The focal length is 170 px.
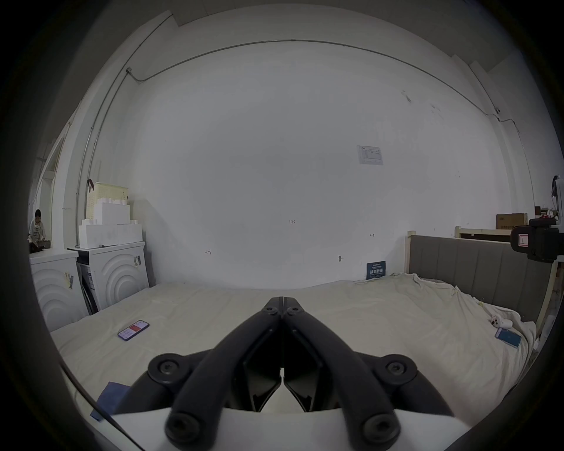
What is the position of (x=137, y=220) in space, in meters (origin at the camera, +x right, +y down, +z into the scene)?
(-1.392, -0.054, 1.203)

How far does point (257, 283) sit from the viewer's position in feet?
3.86

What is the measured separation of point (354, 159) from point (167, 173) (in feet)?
5.18

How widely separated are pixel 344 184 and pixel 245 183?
0.74 m

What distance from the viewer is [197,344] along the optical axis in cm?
46.6

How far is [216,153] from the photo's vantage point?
1.18 metres

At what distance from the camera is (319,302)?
836 mm

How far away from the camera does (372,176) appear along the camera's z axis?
45.78 inches

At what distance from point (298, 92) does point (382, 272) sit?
169.3 centimetres

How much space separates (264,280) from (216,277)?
14.86 inches

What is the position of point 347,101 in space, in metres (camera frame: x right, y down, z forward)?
(0.588, -1.125, 1.157)

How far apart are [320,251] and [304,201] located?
37.9 centimetres

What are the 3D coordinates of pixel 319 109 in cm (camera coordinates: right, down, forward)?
(31.4, -98.9, 116.2)

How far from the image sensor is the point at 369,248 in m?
1.17

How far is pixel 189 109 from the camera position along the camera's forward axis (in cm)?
117.8

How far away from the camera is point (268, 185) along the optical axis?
117.6 centimetres

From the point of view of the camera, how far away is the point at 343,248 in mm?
1169
